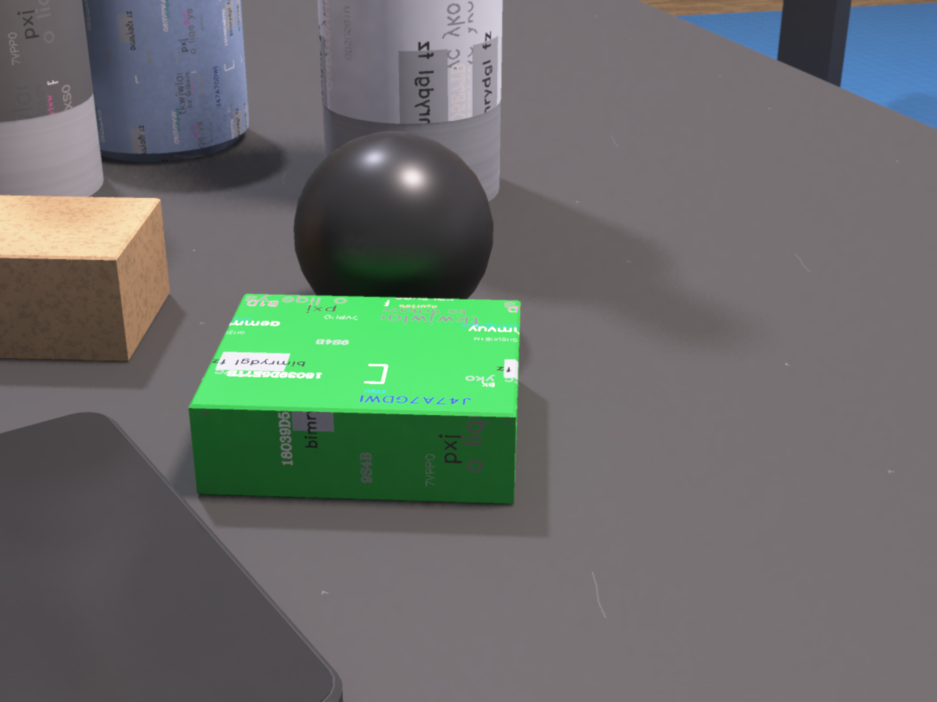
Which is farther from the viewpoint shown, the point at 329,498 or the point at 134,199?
the point at 134,199

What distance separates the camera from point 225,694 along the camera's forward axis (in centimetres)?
28.0

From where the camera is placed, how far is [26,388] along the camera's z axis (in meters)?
0.419

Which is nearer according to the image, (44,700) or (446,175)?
(44,700)

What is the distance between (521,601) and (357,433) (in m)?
0.065

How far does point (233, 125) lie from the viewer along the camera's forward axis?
631mm

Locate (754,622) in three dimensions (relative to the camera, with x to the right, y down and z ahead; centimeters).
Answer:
(6.7, 6.4, 31.5)

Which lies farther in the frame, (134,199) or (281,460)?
(134,199)

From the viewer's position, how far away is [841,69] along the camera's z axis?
2.648 metres

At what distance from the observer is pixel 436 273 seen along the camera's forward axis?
1.389 feet

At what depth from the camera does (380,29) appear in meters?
0.523

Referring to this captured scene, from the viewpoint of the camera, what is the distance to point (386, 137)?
43.2 centimetres

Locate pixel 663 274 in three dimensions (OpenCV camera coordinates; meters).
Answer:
(0.073, -0.029, 0.503)

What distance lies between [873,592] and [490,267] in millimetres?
223

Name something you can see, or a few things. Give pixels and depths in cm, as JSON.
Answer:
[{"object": "ball", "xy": [393, 221], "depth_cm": 41.6}]

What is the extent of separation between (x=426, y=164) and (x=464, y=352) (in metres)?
0.075

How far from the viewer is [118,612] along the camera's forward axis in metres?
0.304

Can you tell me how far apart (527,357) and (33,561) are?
178 millimetres
